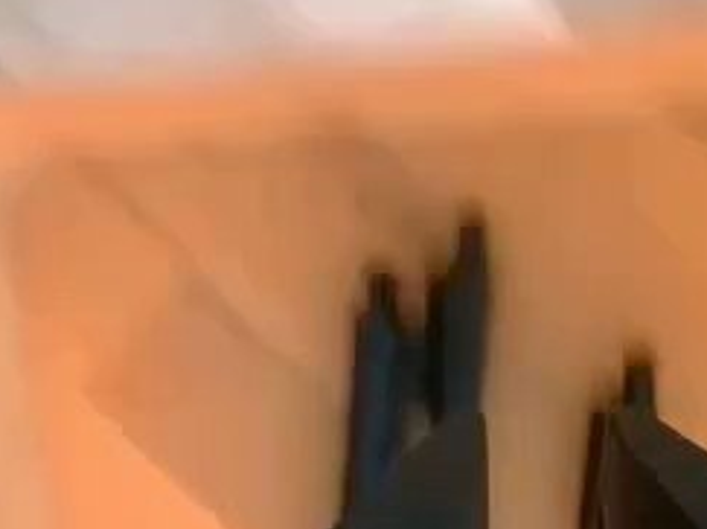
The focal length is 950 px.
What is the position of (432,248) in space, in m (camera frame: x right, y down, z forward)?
(0.017, -0.003, 0.194)

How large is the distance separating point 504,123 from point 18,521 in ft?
0.482

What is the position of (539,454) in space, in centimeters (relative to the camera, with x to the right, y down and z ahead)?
(4.0, 4.0, 19.4)

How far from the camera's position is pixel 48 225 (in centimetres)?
21.7

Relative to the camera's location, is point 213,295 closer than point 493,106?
No

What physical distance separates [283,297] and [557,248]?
5.9 centimetres

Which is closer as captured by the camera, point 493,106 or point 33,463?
point 493,106

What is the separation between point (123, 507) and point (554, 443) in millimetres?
100

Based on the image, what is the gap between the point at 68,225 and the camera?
21.5 cm

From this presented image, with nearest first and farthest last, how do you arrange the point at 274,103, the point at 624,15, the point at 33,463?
the point at 624,15 → the point at 274,103 → the point at 33,463

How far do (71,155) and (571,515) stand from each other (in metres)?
0.133

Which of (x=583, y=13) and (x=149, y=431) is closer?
(x=583, y=13)

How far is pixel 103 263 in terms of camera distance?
8.44 inches

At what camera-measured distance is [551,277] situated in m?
0.189

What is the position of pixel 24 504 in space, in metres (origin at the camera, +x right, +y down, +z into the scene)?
(-0.076, 0.056, 0.229)

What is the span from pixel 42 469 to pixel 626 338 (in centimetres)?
13.7

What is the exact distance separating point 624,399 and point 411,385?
0.145ft

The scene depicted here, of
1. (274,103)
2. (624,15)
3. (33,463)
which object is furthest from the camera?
(33,463)

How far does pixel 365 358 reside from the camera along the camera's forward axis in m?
0.200

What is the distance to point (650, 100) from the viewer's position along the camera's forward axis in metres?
0.179

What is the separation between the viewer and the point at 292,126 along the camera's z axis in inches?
7.82

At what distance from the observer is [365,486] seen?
0.202 meters

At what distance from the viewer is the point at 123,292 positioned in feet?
0.703
